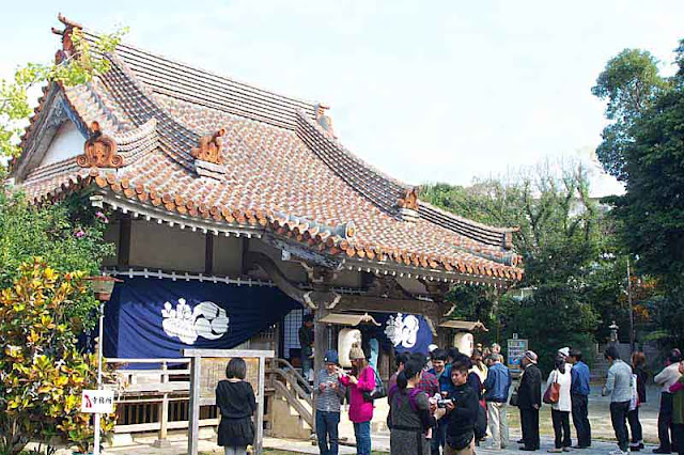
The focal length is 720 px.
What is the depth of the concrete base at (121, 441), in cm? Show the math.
Endpoints: (109, 444), (134, 443)
True span ≈ 37.8 cm
Span in pixels = √((134 − 109)² + (444 − 443)²) = 25 px
Distance = focal length × true span / span in pixels = 720 × 37.8 / 25 = 1088.6 cm
